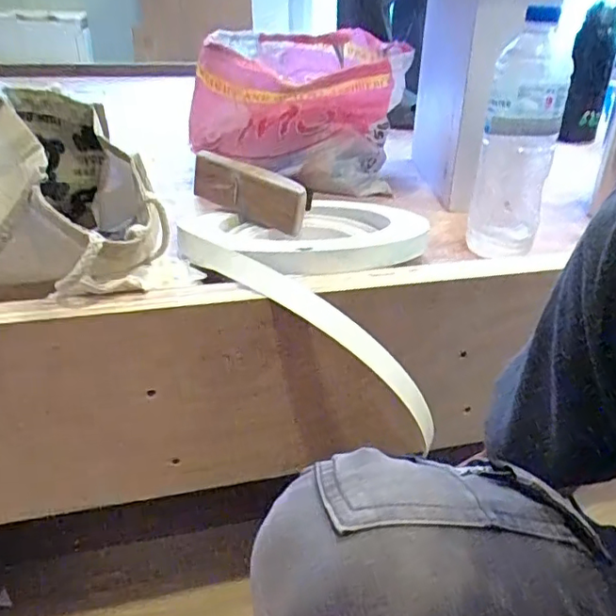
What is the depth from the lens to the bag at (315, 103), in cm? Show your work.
Opposite edges: (193, 94), (402, 94)
True size parallel to the image plane ≈ 30.1 cm
Size in the image = 402 - 193 = 209 px
Focal length ≈ 570 px
Depth = focal length * true size / size in the image = 570 * 30.1 / 209 = 82.1 cm
